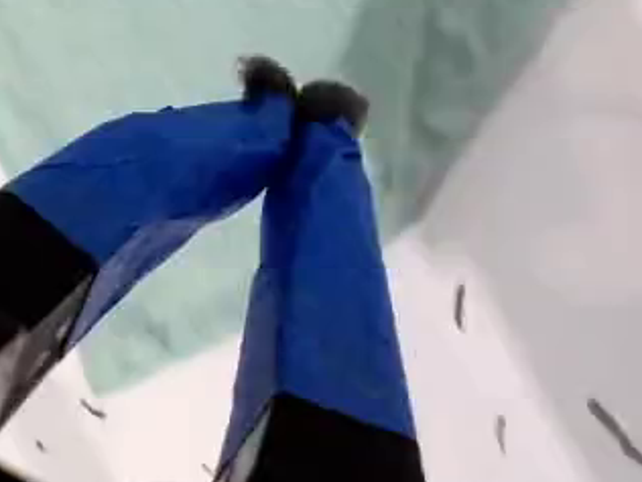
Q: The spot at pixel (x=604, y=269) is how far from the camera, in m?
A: 0.213 m
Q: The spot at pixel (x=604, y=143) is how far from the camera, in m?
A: 0.205 m
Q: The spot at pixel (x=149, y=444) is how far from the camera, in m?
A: 0.325 m
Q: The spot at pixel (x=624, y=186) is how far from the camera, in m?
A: 0.205 m
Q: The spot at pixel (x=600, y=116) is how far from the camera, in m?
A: 0.205 m
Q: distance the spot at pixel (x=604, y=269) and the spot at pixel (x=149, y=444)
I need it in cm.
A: 17.1 cm
